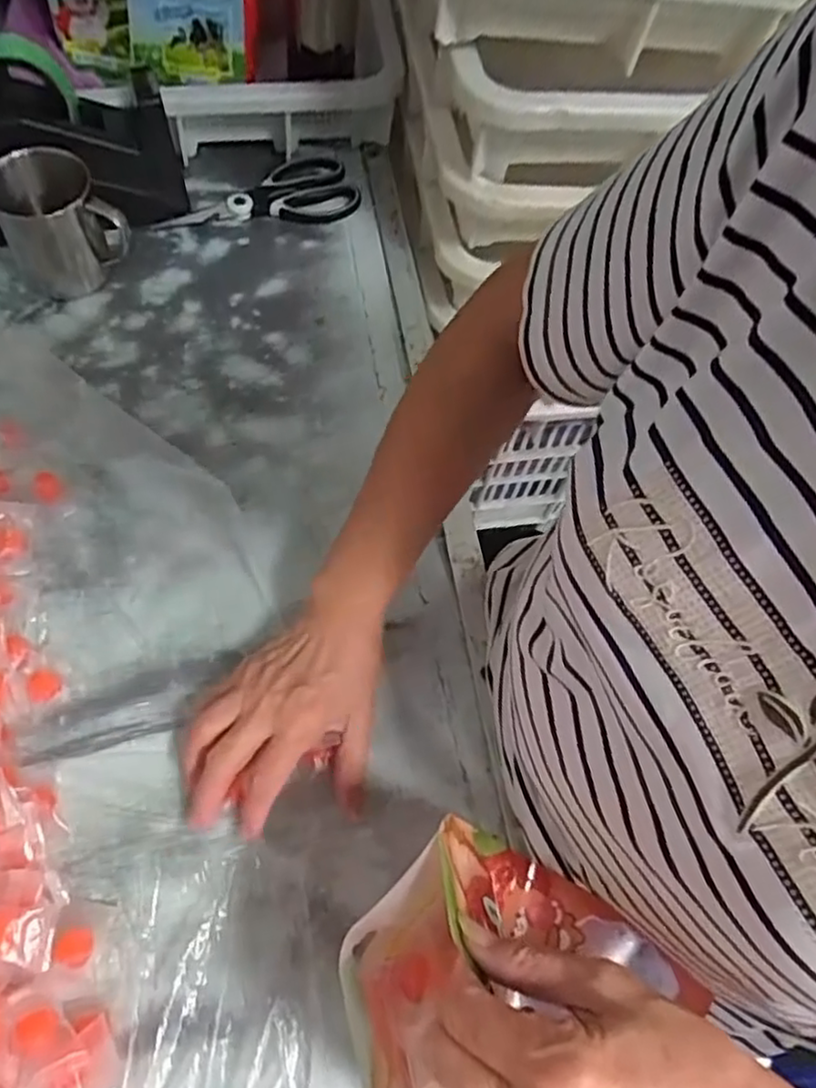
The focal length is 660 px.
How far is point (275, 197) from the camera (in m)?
0.626
